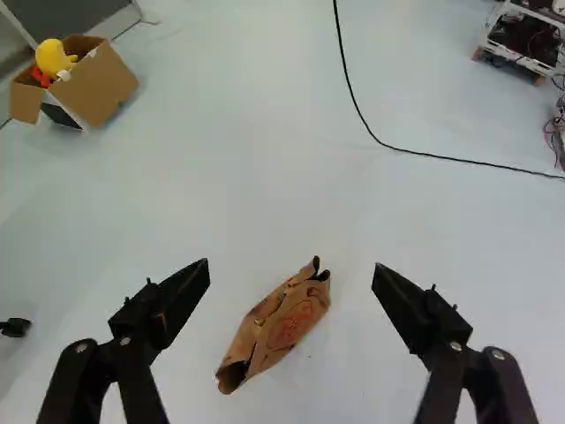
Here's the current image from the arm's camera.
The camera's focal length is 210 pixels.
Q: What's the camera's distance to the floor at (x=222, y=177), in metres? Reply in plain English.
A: Relative to the camera, the floor at (x=222, y=177) sits at a depth of 1.098m.
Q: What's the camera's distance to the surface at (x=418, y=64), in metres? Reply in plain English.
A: Relative to the camera, the surface at (x=418, y=64) sits at a depth of 1.541m.
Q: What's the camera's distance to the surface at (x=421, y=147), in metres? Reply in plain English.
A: Relative to the camera, the surface at (x=421, y=147) sits at a depth of 1.191m.
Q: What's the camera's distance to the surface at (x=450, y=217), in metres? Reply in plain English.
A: Relative to the camera, the surface at (x=450, y=217) sits at a depth of 1.003m.
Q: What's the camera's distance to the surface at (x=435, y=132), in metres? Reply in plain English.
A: Relative to the camera, the surface at (x=435, y=132) sits at a depth of 1.242m.
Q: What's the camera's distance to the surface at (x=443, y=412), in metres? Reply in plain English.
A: Relative to the camera, the surface at (x=443, y=412) sits at a depth of 0.081m.
